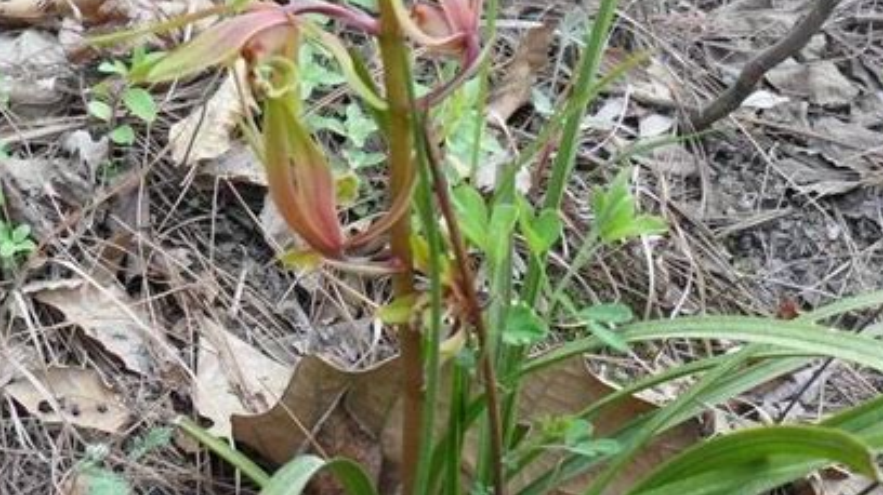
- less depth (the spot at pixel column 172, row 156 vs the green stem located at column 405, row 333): the green stem located at column 405, row 333
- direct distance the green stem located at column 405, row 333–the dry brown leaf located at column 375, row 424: 17 centimetres
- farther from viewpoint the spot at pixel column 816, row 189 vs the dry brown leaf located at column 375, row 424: the spot at pixel column 816, row 189
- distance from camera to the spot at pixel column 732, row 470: 58 centimetres
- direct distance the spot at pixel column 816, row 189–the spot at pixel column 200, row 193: 36 centimetres
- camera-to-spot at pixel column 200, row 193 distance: 90 centimetres
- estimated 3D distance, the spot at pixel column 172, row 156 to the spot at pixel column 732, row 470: 41 centimetres
